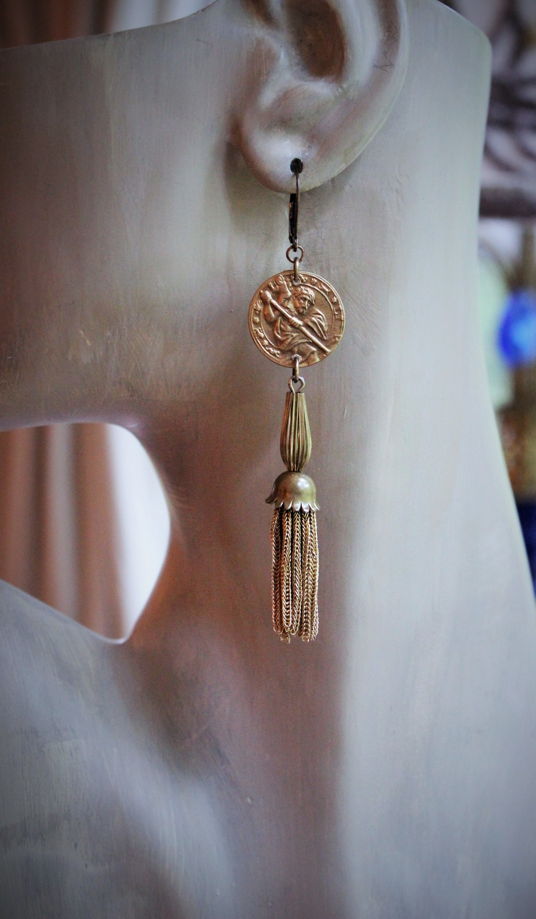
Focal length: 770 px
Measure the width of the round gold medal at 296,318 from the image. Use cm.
That'd be about 1.8 centimeters.
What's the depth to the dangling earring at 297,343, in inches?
The dangling earring at 297,343 sits about 5.8 inches away.
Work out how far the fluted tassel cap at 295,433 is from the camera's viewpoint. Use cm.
I'd estimate 14.3 centimeters.
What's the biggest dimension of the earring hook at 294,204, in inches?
Estimated 0.7 inches.
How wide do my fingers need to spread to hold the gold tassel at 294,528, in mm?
My estimate is 8 millimeters.
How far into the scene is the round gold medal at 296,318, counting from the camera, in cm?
About 14.6 centimeters from the camera.
